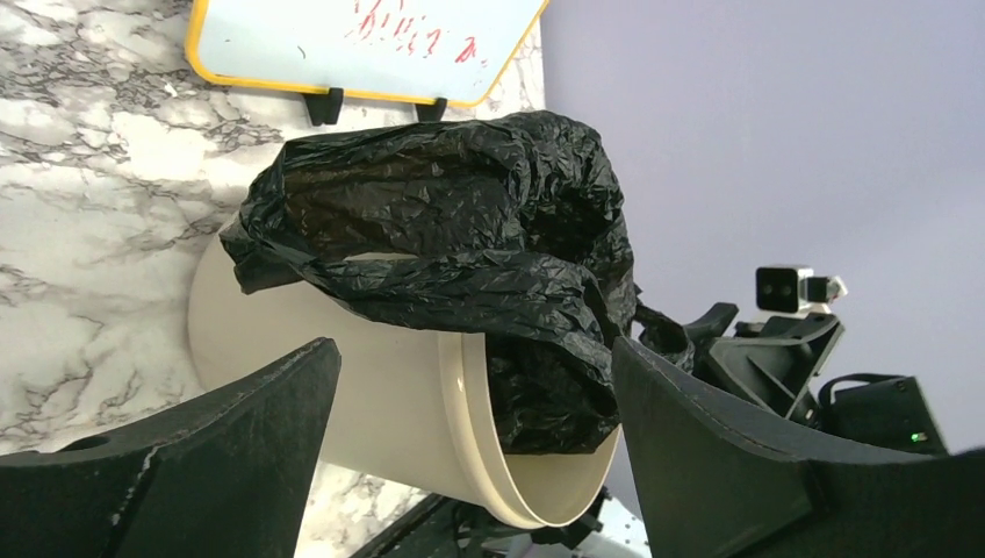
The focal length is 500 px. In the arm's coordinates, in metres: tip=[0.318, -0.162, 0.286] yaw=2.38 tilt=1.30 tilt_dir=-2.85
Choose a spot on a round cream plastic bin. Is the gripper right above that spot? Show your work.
Round cream plastic bin: pixel (411, 429)
Going straight down, the gripper lands at: (63, 346)
Gap right in the image ≈ 0.063 m
Gap up in the image ≈ -0.038 m
Image right, in the arm's axes = (cos(yaw), sin(yaw)) = (cos(2.38), sin(2.38)) = (-0.724, 0.690)
Image up, in the arm's axes = (-sin(yaw), cos(yaw)) = (-0.690, -0.724)
Move = gap right * image right + gap up * image up = 0.063 * (-0.724, 0.690) + (-0.038) * (-0.690, -0.724) = (-0.019, 0.071) m
Goal = tip + move = (0.318, -0.162) + (-0.019, 0.071) = (0.299, -0.091) m
Length of the move = sqrt((-0.019)^2 + 0.071^2) = 0.073 m
Lined up (within 0.02 m)? 0.073 >= 0.02, so no
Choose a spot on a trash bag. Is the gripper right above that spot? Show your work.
Trash bag: pixel (487, 197)
Going straight down, the gripper lands at: (63, 346)
Gap right in the image ≈ 0.045 m
Gap up in the image ≈ 0.061 m
Image right, in the arm's axes = (cos(yaw), sin(yaw)) = (cos(2.38), sin(2.38)) = (-0.724, 0.690)
Image up, in the arm's axes = (-sin(yaw), cos(yaw)) = (-0.690, -0.724)
Move = gap right * image right + gap up * image up = 0.045 * (-0.724, 0.690) + 0.061 * (-0.690, -0.724) = (-0.075, -0.013) m
Goal = tip + move = (0.318, -0.162) + (-0.075, -0.013) = (0.243, -0.175) m
Length of the move = sqrt((-0.075)^2 + (-0.013)^2) = 0.076 m
Lined up (within 0.02 m)? 0.076 >= 0.02, so no
